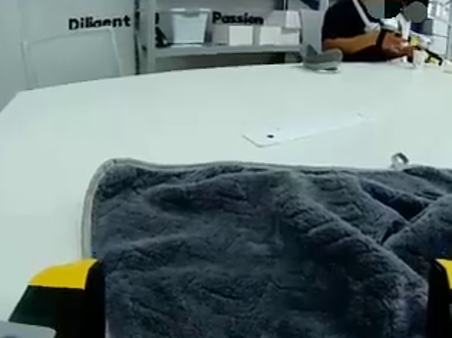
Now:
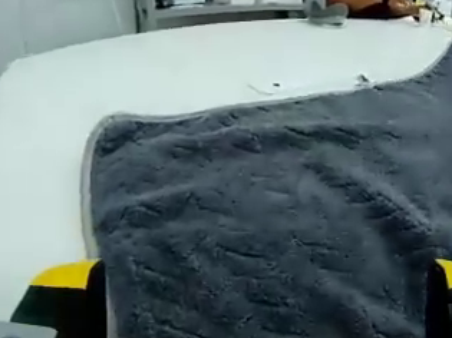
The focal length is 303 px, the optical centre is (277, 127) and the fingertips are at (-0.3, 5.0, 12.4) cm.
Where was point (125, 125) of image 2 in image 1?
[126, 171]
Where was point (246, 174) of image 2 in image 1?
[232, 225]
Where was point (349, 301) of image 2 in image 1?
out of view
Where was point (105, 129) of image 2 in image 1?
[107, 174]
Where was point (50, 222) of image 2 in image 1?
[52, 258]
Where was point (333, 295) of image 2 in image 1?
[301, 333]
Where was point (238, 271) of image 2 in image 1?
[220, 310]
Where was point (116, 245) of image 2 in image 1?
[115, 284]
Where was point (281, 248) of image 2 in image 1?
[259, 292]
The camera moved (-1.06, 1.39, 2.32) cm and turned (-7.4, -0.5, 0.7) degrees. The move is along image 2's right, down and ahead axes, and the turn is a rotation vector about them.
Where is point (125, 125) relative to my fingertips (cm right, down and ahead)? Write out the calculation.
In image 1: (126, 171)
Lens distortion: too large to triangulate
Depth by eye ~ 23.9 cm
Right of the camera ~ -13.1 cm
Down from the camera ~ -0.1 cm
Offset = (right, down, depth) - fingertips = (-13.1, -0.1, 23.9) - (-0.3, 5.0, 12.4) = (-12.8, -5.1, 11.5) cm
Between the fingers? no
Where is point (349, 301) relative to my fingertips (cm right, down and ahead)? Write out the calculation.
In image 1: out of view, so can't triangulate
Depth by eye ~ 13.0 cm
Right of the camera ~ 3.6 cm
Down from the camera ~ 8.7 cm
Offset = (right, down, depth) - fingertips = (3.6, 8.7, 13.0) - (-0.3, 5.0, 12.4) = (3.9, 3.7, 0.6) cm
Between the fingers? no
